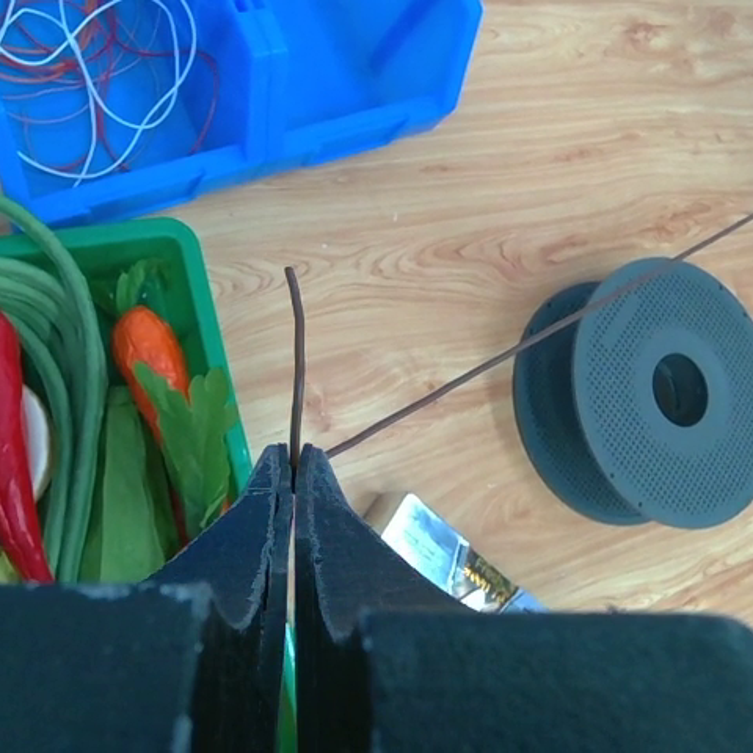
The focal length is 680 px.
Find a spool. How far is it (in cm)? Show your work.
Pixel: (643, 391)
Endpoints: (596, 312), (718, 524)
Size in pixels = sqrt((718 - 596)**2 + (524 - 312)**2) = 245 px
Actual size ~ 17.6 cm
Distance from the camera = focal length * actual size / size in pixels = 680 * 17.6 / 245 = 48.8 cm
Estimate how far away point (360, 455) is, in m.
0.466
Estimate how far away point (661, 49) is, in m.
0.637
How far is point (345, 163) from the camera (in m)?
0.498
